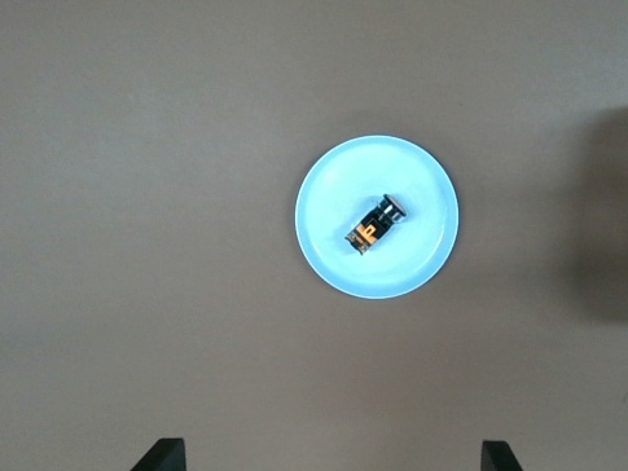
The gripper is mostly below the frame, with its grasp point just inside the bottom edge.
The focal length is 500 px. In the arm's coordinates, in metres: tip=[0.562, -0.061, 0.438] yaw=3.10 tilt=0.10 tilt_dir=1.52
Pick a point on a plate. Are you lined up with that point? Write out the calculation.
Plate: at (334, 259)
Where the gripper would land: (357, 261)
Error right in the picture ≈ -0.027 m
Error up in the picture ≈ 0.003 m
Picture right, in the arm's axes = (cos(yaw), sin(yaw)) = (cos(3.10), sin(3.10)) = (-0.999, 0.042)
Picture up, in the arm's axes = (-sin(yaw), cos(yaw)) = (-0.042, -0.999)
Move = error right * picture right + error up * picture up = -0.027 * (-0.999, 0.042) + 0.003 * (-0.042, -0.999) = (0.027, -0.004) m
New position = tip + move = (0.562, -0.061) + (0.027, -0.004) = (0.589, -0.065) m
Length of the move = sqrt(0.027^2 + (-0.004)^2) = 0.027 m
Lined up (within 0.02 m)? 0.027 >= 0.02, so no
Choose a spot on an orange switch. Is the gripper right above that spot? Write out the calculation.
Orange switch: at (377, 223)
Where the gripper would land: (357, 261)
Error right in the picture ≈ 0.023 m
Error up in the picture ≈ 0.048 m
Picture right, in the arm's axes = (cos(yaw), sin(yaw)) = (cos(3.10), sin(3.10)) = (-0.999, 0.042)
Picture up, in the arm's axes = (-sin(yaw), cos(yaw)) = (-0.042, -0.999)
Move = error right * picture right + error up * picture up = 0.023 * (-0.999, 0.042) + 0.048 * (-0.042, -0.999) = (-0.025, -0.047) m
New position = tip + move = (0.562, -0.061) + (-0.025, -0.047) = (0.537, -0.108) m
Length of the move = sqrt((-0.025)^2 + (-0.047)^2) = 0.053 m
Lined up (within 0.02 m)? 0.053 >= 0.02, so no
